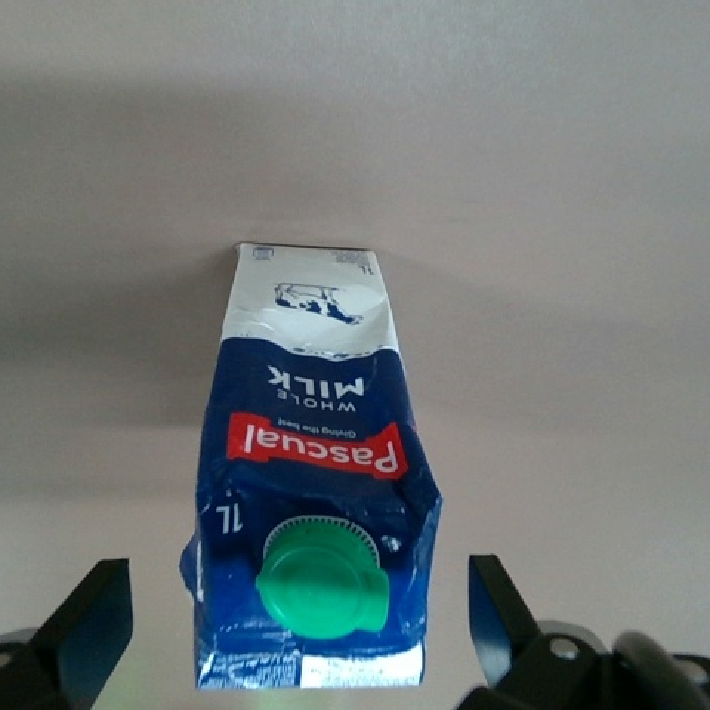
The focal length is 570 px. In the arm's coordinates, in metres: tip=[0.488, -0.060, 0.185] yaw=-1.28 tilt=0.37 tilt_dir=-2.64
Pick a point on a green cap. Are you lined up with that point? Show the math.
Green cap: at (320, 580)
Where the gripper would land: (300, 565)
Gap right in the image ~ 0.005 m
Gap up in the image ~ 0.014 m (measured parallel to the ground, though from here the point appears below the landing spot)
Image right, in the arm's axes = (cos(yaw), sin(yaw)) = (cos(-1.28), sin(-1.28)) = (0.287, -0.958)
Image up, in the arm's axes = (-sin(yaw), cos(yaw)) = (0.958, 0.287)
Move = gap right * image right + gap up * image up = 0.005 * (0.287, -0.958) + 0.014 * (0.958, 0.287) = (0.015, -0.001) m
Target = tip + move = (0.488, -0.060) + (0.015, -0.001) = (0.503, -0.061) m
Length of the move = sqrt(0.015**2 + (-0.001)**2) = 0.015 m
Lined up (within 0.02 m)? 0.015 < 0.02, so yes
